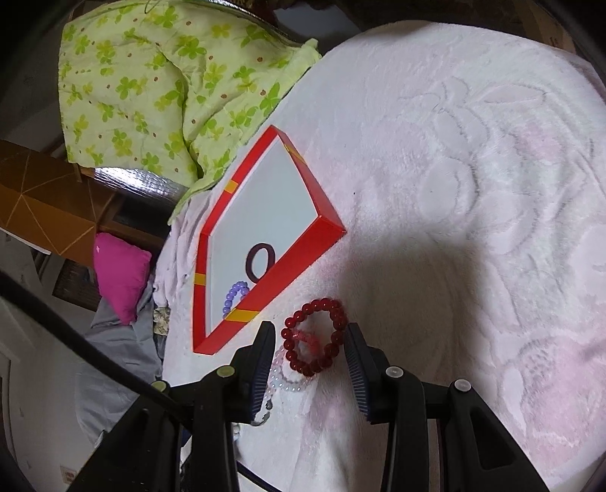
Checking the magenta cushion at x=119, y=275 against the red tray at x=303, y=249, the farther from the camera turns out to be the magenta cushion.
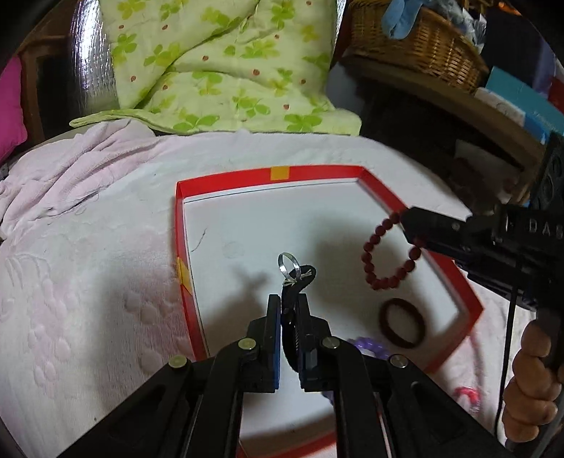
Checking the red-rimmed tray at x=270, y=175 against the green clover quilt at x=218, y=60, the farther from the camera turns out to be the green clover quilt.
